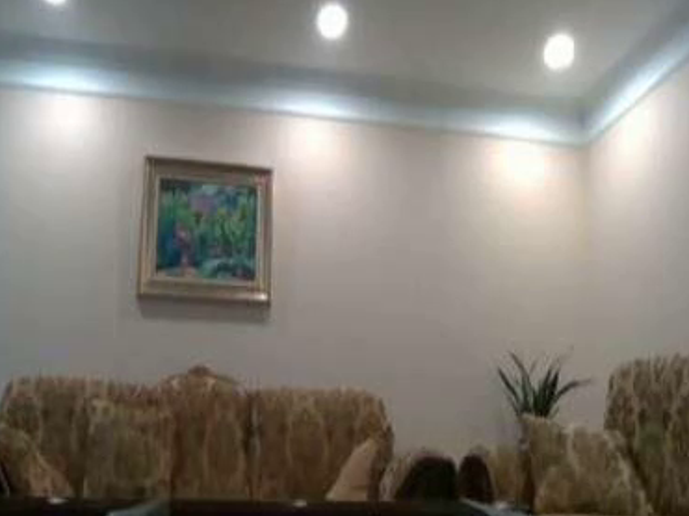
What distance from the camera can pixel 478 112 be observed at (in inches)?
166.90

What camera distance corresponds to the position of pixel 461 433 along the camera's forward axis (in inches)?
145.93

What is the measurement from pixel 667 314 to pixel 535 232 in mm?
929

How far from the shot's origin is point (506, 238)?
4098 millimetres

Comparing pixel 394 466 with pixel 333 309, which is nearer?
pixel 394 466

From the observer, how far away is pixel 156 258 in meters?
3.477

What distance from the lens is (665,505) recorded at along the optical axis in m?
2.272

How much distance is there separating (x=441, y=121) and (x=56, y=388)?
273.1 cm

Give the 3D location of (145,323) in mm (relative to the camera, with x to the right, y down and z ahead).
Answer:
(-1163, 287, 3372)

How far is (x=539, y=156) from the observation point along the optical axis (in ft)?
14.132

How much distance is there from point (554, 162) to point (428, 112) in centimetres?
93.2

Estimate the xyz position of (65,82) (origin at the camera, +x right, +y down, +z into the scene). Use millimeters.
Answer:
(-1705, -805, 3550)

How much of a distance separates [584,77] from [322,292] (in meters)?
2.055

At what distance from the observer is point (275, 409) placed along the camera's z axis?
10.422 ft

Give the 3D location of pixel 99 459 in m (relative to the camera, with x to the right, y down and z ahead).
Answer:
(-1.177, 0.722, 2.710)

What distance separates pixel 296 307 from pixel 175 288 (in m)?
0.730

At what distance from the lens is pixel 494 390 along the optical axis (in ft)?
12.593

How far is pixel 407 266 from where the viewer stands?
3.876m

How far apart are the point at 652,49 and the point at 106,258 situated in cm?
336.9
